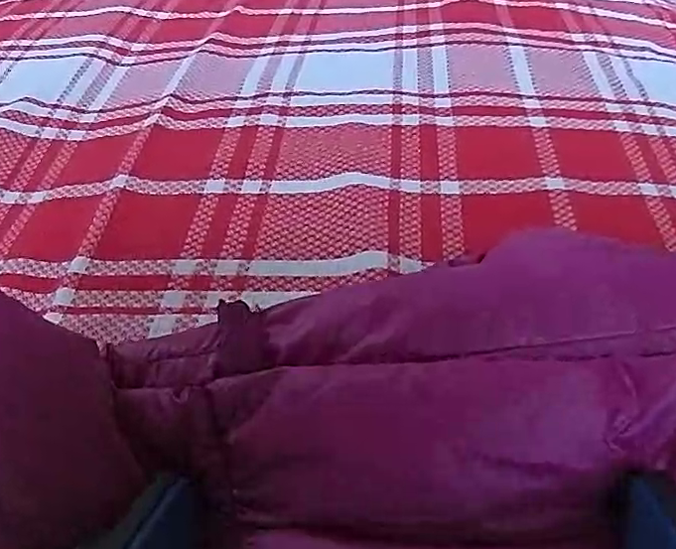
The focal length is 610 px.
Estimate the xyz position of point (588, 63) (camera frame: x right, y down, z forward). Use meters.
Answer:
(0.116, -0.103, 0.262)

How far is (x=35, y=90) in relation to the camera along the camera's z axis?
0.260 metres

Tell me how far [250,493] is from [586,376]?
6.6cm

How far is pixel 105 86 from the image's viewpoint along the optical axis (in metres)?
0.259

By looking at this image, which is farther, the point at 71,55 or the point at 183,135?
the point at 71,55

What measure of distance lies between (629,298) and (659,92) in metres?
0.182

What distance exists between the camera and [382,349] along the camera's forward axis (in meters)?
0.113

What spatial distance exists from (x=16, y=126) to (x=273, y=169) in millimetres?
126

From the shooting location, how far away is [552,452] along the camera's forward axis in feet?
0.329

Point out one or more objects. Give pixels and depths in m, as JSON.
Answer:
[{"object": "bed", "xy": [351, 75], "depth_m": 0.258}]

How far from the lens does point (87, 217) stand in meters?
0.198

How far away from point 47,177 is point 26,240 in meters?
0.036

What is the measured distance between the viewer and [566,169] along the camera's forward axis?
0.207 metres

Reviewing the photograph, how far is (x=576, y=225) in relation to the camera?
18.5 cm

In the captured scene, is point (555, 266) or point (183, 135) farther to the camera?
point (183, 135)

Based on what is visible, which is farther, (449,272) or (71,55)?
(71,55)

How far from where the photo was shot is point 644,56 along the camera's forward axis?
0.889 feet

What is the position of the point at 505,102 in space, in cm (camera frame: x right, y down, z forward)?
(6.8, -7.2, 23.9)
